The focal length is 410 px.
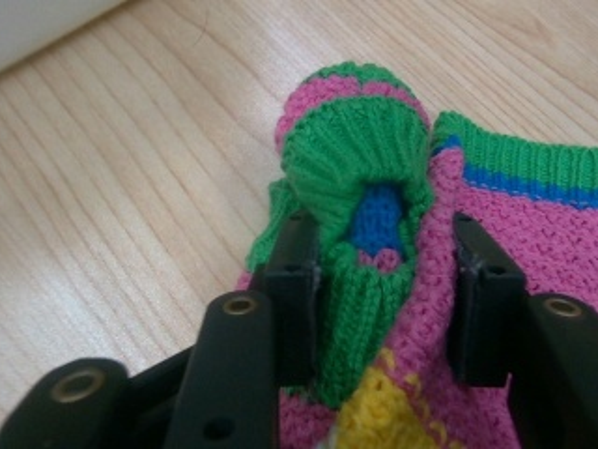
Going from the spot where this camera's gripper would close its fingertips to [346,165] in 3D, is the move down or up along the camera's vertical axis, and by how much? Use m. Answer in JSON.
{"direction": "up", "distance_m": 0.019}

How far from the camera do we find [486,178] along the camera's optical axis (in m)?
0.111

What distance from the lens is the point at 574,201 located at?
4.24 inches

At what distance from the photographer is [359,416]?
0.076 m

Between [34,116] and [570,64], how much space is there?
0.187 m

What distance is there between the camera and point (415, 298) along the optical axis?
7.9 cm

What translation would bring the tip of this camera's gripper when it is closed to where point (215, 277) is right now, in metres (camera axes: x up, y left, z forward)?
(-0.009, 0.043, 0.010)

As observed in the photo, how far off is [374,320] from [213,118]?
0.088 m

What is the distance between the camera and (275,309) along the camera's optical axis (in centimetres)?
7.4

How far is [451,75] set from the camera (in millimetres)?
141

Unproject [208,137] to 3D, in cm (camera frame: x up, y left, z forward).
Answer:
(2.8, 2.9, 13.3)

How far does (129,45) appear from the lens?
142 millimetres

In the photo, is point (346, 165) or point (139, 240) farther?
point (139, 240)

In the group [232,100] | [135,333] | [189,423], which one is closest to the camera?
[189,423]

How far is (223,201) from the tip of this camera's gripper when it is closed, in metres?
0.047

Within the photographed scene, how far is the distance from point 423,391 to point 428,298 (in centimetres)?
1.9

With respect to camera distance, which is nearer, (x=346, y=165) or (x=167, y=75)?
(x=346, y=165)

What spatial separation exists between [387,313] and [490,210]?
0.162 ft

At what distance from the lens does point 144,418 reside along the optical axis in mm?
64

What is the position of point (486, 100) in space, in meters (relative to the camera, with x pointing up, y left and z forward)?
(0.044, -0.067, 0.139)

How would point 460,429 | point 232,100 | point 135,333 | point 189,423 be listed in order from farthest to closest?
point 232,100
point 135,333
point 460,429
point 189,423

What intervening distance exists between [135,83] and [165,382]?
105 millimetres

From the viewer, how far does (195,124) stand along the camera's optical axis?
0.441ft

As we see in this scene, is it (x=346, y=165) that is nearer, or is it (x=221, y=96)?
(x=346, y=165)

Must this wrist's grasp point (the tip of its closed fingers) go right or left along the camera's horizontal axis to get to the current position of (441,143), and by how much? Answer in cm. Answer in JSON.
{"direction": "right", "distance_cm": 2.0}

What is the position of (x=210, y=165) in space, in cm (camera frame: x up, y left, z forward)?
(1.8, 2.7, 13.0)
